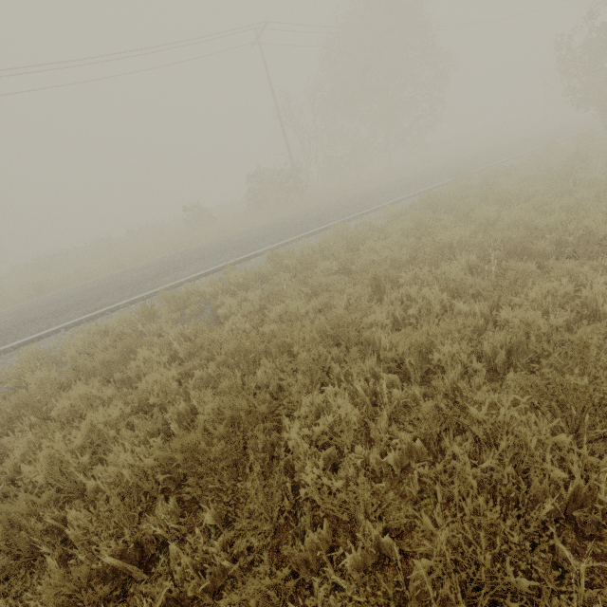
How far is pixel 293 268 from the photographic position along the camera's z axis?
798 centimetres

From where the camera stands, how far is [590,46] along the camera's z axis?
15109 mm

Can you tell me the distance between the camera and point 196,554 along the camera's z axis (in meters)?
2.15

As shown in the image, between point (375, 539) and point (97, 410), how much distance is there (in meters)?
4.13

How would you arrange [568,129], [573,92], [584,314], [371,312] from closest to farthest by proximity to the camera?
1. [584,314]
2. [371,312]
3. [573,92]
4. [568,129]

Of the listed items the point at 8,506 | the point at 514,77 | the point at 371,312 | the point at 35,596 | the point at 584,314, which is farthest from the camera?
the point at 514,77

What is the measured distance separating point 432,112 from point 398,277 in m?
28.2

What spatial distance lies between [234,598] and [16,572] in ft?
7.83

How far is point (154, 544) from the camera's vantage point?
8.14 ft

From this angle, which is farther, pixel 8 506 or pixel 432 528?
pixel 8 506

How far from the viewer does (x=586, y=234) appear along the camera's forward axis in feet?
16.4

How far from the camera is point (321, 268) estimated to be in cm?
684

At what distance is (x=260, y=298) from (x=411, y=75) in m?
30.5

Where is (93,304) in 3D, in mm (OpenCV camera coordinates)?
(-6646, 45, 9602)

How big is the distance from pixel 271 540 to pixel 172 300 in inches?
240

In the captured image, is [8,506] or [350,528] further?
[8,506]

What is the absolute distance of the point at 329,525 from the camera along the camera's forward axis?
7.79ft

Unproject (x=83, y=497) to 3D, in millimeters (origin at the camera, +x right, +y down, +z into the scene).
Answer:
(-2348, 2074, 3246)

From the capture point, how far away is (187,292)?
776 cm

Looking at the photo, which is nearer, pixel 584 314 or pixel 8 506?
pixel 8 506

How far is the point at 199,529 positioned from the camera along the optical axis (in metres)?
2.48

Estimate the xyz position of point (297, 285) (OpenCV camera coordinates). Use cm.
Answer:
(-14, -39, 679)

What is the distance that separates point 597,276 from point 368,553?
14.6ft
